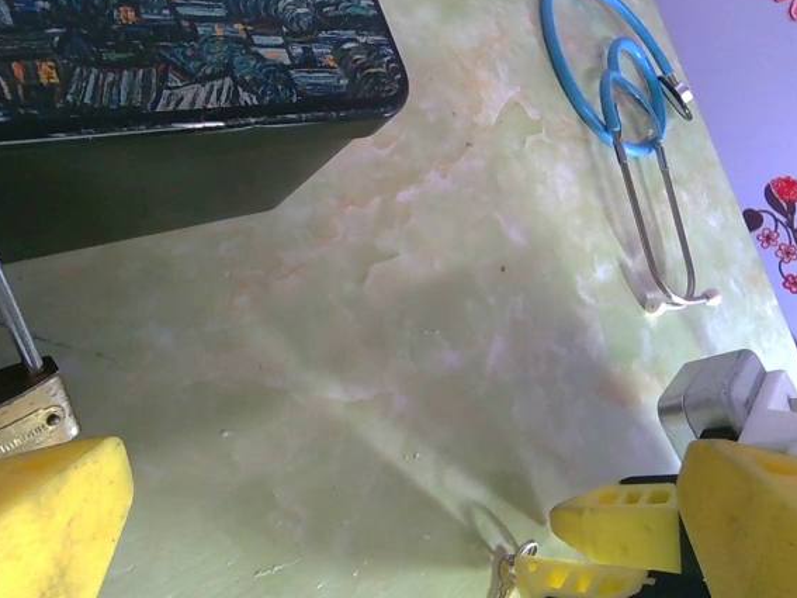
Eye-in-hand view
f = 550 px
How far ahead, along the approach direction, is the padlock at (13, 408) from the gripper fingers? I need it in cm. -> 3.1 cm
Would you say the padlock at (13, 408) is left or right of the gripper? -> left
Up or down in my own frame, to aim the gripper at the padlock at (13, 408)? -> down
